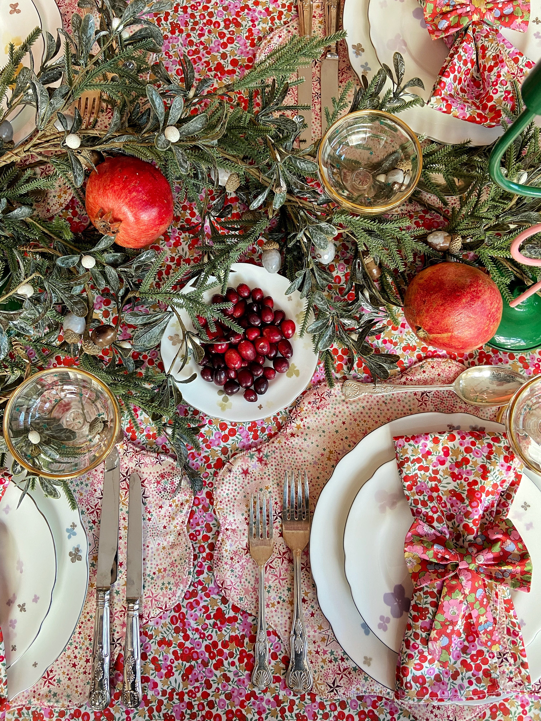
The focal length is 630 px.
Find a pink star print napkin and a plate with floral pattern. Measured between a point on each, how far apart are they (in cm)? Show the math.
Pink star print napkin: pixel (461, 569), depth ≈ 52.9 cm
Plate with floral pattern: pixel (335, 529), depth ≈ 57.7 cm
Gap across the image ≈ 10.3 cm
Depth gap = 57.7 - 52.9 = 4.8 cm
Straight-line distance = √(gap across the image² + depth gap²) = √(10.3² + 4.8²) = 11.4 cm
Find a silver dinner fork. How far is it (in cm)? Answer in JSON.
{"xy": [297, 544], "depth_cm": 58.1}
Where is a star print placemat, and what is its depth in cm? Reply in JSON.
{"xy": [318, 456], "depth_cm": 60.2}
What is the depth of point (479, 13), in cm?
53.6
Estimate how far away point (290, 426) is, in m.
0.603
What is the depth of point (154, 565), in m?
0.588
